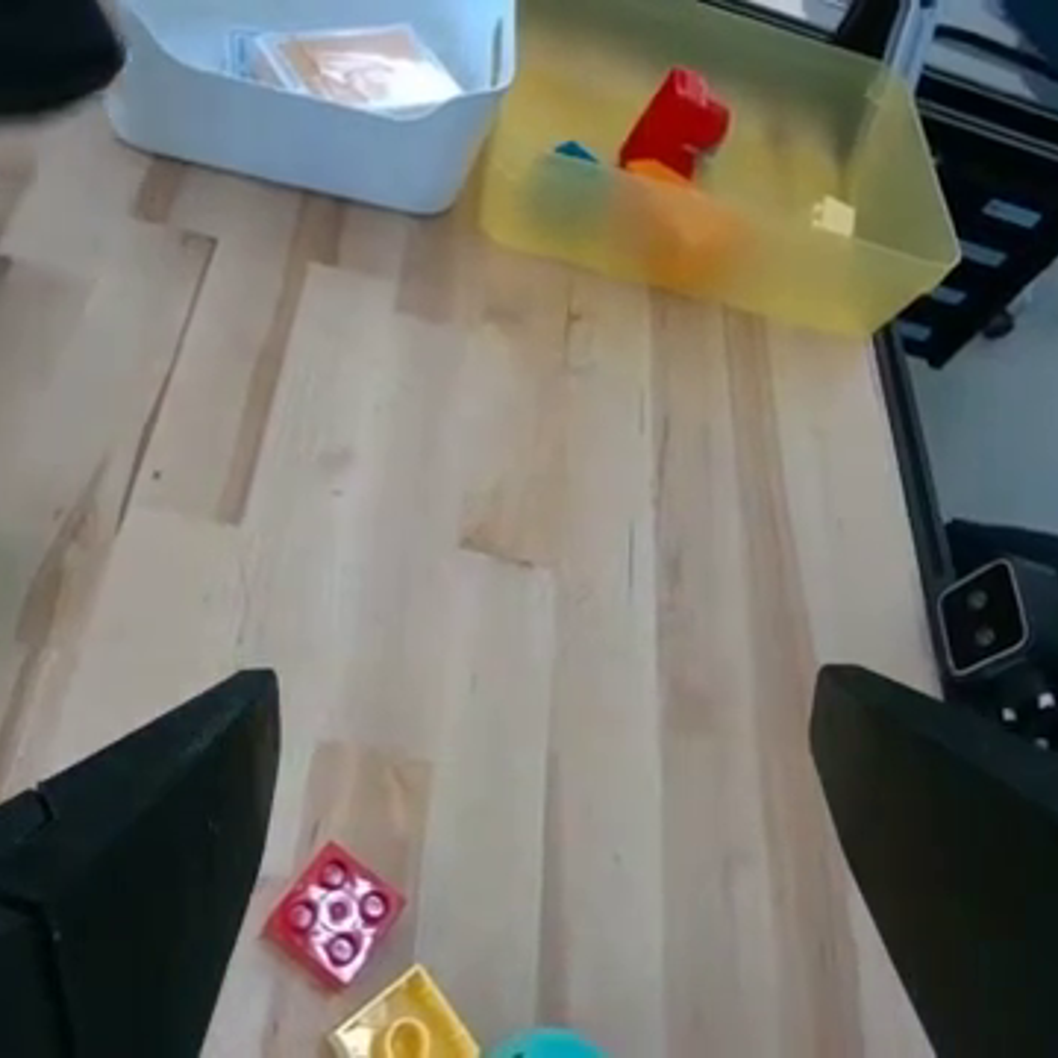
width of the red block at 333,915 ... 3.2 centimeters
the red block at 333,915 distance to camera ... 29.6 centimeters
